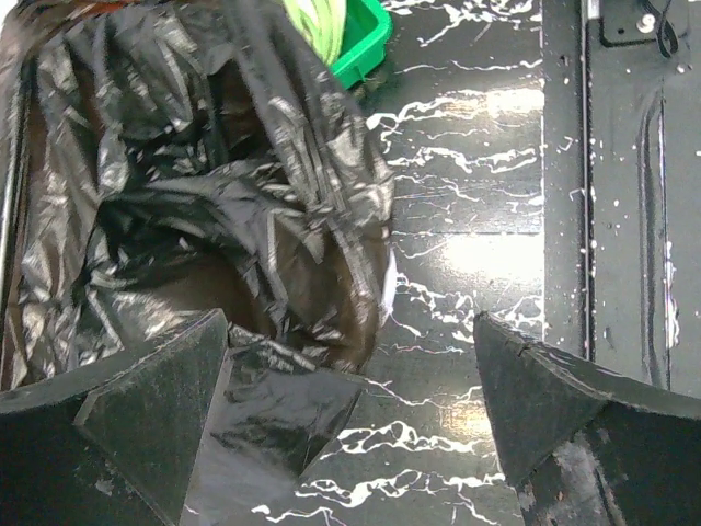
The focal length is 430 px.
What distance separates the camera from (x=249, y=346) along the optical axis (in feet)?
0.523

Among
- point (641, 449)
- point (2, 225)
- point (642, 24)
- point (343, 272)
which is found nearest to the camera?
point (641, 449)

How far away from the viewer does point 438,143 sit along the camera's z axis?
0.445m

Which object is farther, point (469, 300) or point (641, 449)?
point (469, 300)

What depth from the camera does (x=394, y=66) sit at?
0.464 meters

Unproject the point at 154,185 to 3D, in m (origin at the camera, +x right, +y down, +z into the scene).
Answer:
(-0.087, -0.036, 0.186)

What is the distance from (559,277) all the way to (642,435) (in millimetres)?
382

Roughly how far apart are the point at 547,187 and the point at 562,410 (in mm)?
387

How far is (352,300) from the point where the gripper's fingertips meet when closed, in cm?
1.4

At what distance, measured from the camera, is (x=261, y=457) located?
0.528ft

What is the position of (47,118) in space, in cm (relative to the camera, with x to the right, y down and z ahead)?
(-16.0, -7.8, 22.2)

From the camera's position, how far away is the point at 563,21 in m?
0.430

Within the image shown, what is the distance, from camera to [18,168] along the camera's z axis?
0.219 m

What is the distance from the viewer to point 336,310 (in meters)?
0.169

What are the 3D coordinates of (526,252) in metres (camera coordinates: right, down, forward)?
(0.170, -0.014, 0.416)

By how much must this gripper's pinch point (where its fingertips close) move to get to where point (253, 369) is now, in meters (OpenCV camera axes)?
(-0.034, 0.018, 0.007)

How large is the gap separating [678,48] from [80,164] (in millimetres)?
499

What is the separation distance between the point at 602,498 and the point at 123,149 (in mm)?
226

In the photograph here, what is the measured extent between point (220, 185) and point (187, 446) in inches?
3.94

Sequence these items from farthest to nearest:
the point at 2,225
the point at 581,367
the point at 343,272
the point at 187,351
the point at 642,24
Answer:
the point at 642,24 → the point at 2,225 → the point at 343,272 → the point at 187,351 → the point at 581,367

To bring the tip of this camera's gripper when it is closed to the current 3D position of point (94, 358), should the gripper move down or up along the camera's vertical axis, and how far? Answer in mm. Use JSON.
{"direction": "down", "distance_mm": 23}

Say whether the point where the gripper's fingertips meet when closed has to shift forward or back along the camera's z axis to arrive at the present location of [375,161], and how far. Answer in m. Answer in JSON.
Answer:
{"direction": "forward", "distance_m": 0.028}

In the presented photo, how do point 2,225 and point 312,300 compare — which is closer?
point 312,300

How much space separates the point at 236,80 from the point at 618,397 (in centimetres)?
20.5

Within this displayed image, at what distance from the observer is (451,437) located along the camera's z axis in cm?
41.8

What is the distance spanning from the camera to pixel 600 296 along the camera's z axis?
39.6 centimetres

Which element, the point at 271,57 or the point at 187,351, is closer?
the point at 187,351
